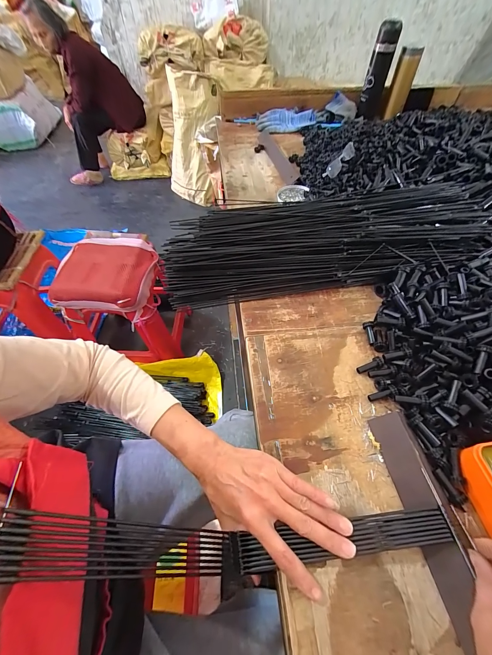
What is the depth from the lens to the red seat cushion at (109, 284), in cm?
97.5
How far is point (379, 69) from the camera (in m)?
0.85
